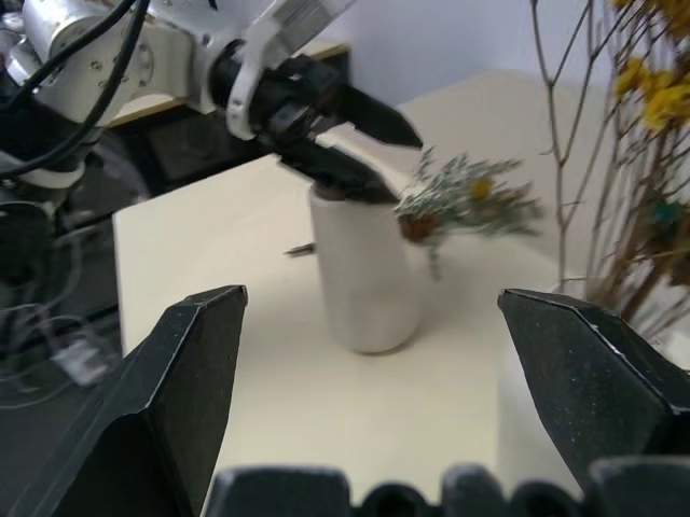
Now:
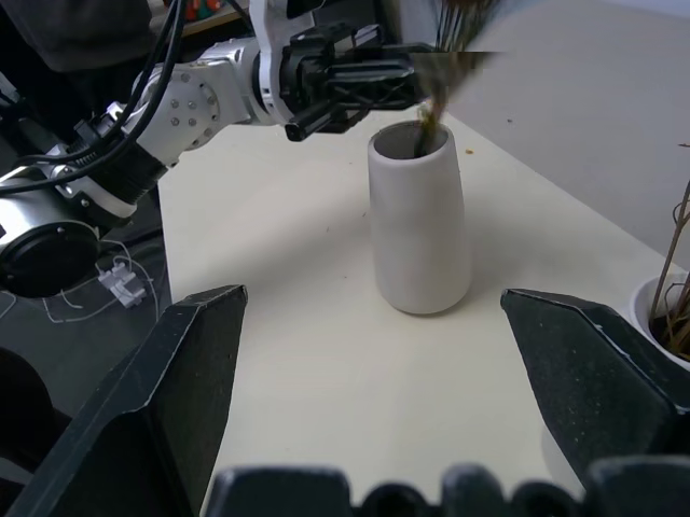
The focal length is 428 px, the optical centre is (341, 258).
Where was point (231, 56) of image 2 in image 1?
moved
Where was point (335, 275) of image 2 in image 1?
[293, 322]
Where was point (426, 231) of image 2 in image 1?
[370, 268]
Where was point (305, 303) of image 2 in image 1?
[264, 351]
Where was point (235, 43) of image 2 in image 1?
moved
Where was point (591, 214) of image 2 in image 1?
[525, 251]
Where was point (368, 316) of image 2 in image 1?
[325, 358]
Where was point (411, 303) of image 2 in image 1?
[364, 341]
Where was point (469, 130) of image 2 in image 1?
[413, 185]
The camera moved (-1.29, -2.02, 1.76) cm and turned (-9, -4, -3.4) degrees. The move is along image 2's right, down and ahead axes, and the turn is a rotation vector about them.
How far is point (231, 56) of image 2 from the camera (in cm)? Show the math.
In image 1: it moved, so can't triangulate
Estimated depth: about 29.3 cm
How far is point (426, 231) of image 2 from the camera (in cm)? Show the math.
In image 1: (370, 268)
Lens distortion: small
Without the rotation = (370, 268) rotated by (9, 4, 3.4) degrees = (402, 203)
Disparity in y = 203 - 231 = -28 px
Pixels from centre = 203 - 258 = -55 px
Depth = (focal length * move down - pixels from centre * move ahead) / disparity = (428 * (-2.02) - (-55) * 1.76) / (-28) = (-864.56 - (-96.8)) / (-28) = -767.76 / (-28) = 27.4 cm
